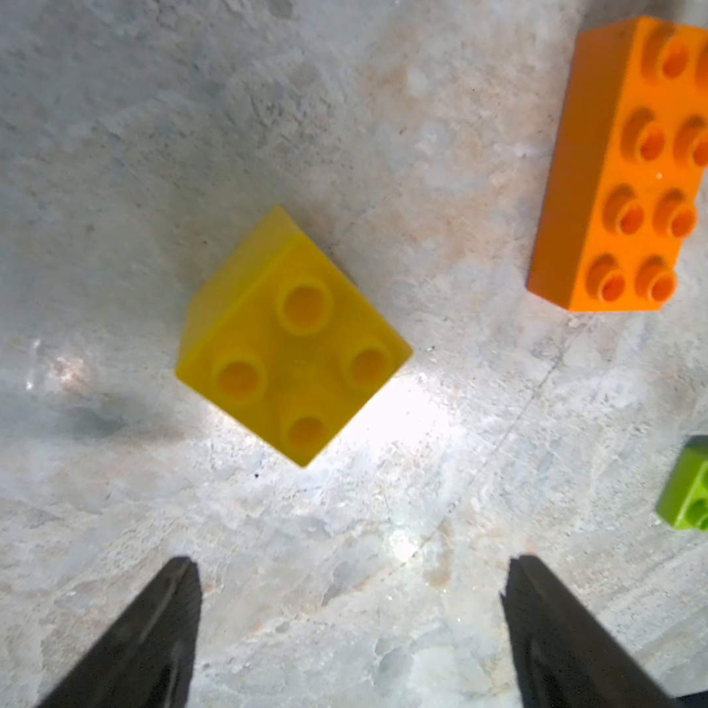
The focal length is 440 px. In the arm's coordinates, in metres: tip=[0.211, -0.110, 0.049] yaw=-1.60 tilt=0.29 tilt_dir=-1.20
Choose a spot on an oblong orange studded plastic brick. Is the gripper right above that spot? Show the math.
Oblong orange studded plastic brick: pixel (656, 72)
Spot straight below the gripper: (316, 452)
Error right in the picture ≈ 0.073 m
Error up in the picture ≈ 0.094 m
Picture right, in the arm's axes = (cos(yaw), sin(yaw)) = (cos(-1.60), sin(-1.60)) = (-0.029, -1.000)
Picture up, in the arm's axes = (-sin(yaw), cos(yaw)) = (1.000, -0.029)
Move = error right × picture right + error up × picture up = 0.073 × (-0.029, -1.000) + 0.094 × (1.000, -0.029) = (0.092, -0.076) m
Goal = tip + move = (0.211, -0.110) + (0.092, -0.076) = (0.303, -0.186) m
Length of the move = √(0.092² + (-0.076)²) = 0.119 m
Lined up (within 0.02 m)? 0.119 ≥ 0.02, so no
